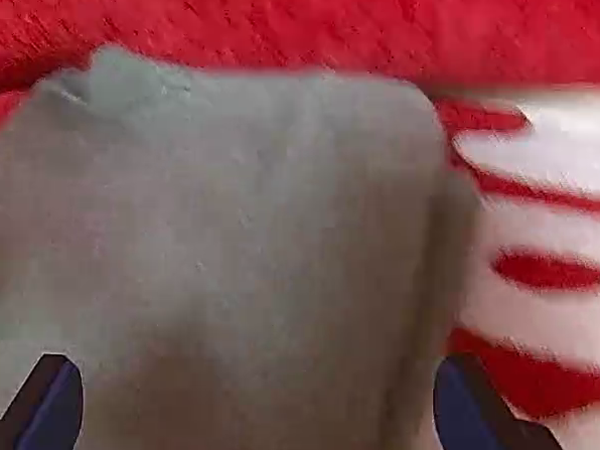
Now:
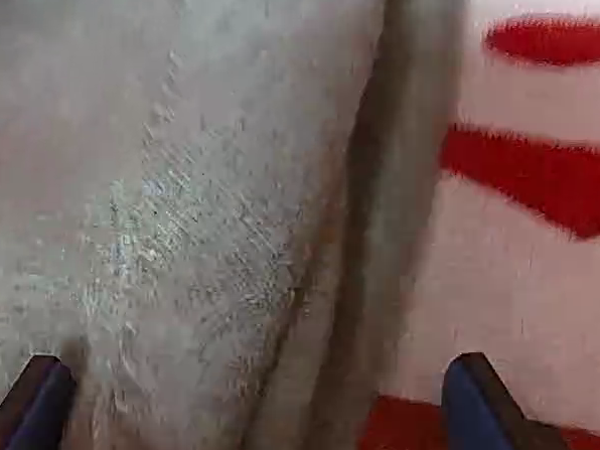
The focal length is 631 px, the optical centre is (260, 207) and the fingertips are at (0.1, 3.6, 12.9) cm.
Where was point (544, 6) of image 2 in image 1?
[532, 237]
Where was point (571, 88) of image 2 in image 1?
[543, 307]
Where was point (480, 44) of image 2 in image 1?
[481, 257]
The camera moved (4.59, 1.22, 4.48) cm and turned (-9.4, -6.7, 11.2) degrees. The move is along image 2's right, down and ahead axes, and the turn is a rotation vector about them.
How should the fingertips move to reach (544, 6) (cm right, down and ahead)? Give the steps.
Same point in image 1: (532, 237)
Lens distortion: large, but it mostly cancels out here
Without the rotation = (532, 237) rotated by (9.4, 6.7, -11.2) degrees = (619, 67)
Parallax in x = 619 - 544 = 75 px
Pixels from centre = 619 - 260 = 359 px
Depth = (focal length * move right - pixels from centre * move ahead) / parallax = (631 * 4.59 - 359 * 4.48) / 75 = (2896.29 - 1608.32) / 75 = 1287.97 / 75 = 17.2 cm
Right of the camera: about 8.7 cm
Down from the camera: about -6.1 cm
Offset = (right, down, depth) - fingertips = (8.7, -6.1, 17.2) - (0.1, 3.6, 12.9) = (8.6, -9.7, 4.3) cm
Would the fingertips close on that exact spot? no
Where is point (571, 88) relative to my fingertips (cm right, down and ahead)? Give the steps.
Same point in image 1: (543, 307)
Lens distortion: too large to triangulate
Estimated depth: about 14.8 cm
Right of the camera: about 8.1 cm
Down from the camera: about -3.1 cm
Offset = (right, down, depth) - fingertips = (8.1, -3.1, 14.8) - (0.1, 3.6, 12.9) = (8.0, -6.7, 1.9) cm
Would the fingertips close on that exact spot? no
